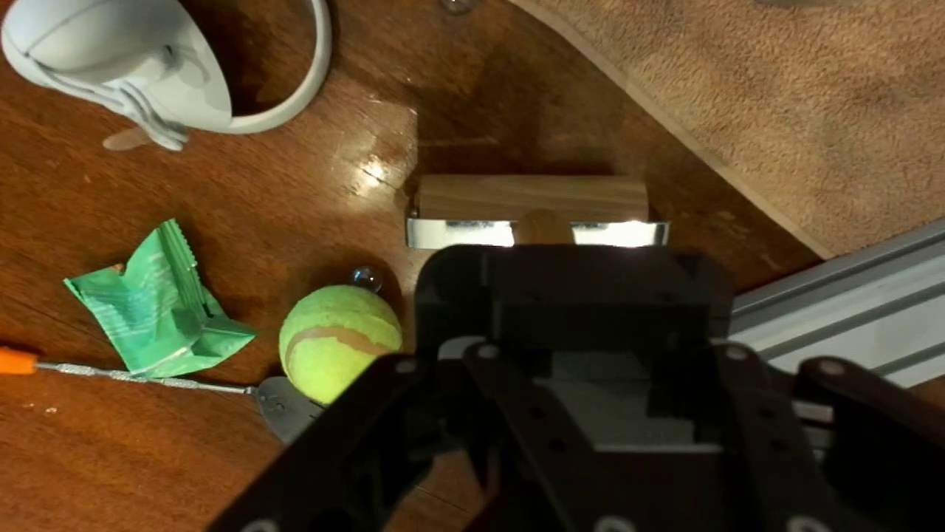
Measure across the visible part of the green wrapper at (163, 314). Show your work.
Actual span ≈ 6.6 cm
Edge pixels: (127, 263), (203, 370)
Apparent span = √((203 − 127)² + (370 − 263)²) = 131 px
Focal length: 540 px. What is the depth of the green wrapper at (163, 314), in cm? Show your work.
Distance = focal length × actual span / apparent span = 540 × 6.6 / 131 = 27.2 cm
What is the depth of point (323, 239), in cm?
30.4
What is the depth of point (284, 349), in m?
0.27
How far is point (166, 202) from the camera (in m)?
0.29
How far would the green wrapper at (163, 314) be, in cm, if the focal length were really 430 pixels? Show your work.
Distance = focal length × actual span / apparent span = 430 × 6.6 / 131 = 21.7 cm
